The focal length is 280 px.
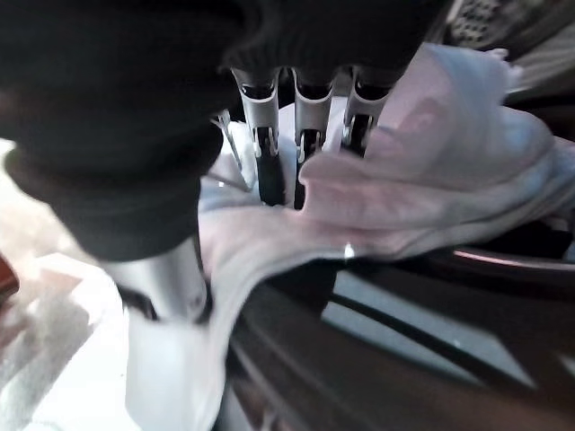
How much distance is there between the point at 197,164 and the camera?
0.201 ft

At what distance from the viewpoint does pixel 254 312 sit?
112mm

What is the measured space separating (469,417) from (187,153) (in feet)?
0.38

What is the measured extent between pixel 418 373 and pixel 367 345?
0.73 inches

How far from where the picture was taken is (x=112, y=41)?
0.04m

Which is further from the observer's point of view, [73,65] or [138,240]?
[138,240]

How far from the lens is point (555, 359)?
0.10 m

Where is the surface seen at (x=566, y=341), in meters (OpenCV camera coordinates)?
(0.107, 0.041, 0.102)

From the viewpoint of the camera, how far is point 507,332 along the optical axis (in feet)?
0.35

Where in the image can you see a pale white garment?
[431,171]

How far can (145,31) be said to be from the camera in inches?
1.56

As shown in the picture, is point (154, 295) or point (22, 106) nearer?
point (22, 106)

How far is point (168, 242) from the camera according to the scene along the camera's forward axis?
7.1 cm

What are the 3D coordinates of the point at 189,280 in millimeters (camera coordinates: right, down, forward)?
(-26, 15, 85)

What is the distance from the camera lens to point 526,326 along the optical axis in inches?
4.23

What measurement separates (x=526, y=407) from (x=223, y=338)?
0.10 meters

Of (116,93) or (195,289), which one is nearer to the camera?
(116,93)

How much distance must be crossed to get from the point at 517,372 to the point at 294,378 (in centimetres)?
7.9
